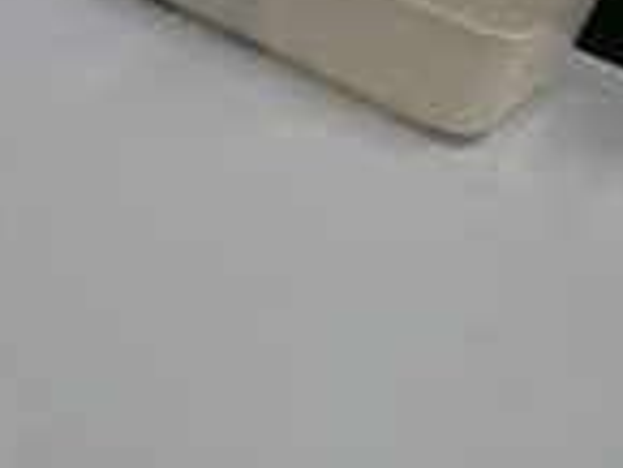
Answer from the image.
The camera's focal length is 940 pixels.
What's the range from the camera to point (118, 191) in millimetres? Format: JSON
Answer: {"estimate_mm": 306}
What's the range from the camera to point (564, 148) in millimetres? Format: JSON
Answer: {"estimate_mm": 427}
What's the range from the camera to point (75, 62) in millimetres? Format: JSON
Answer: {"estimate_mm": 373}
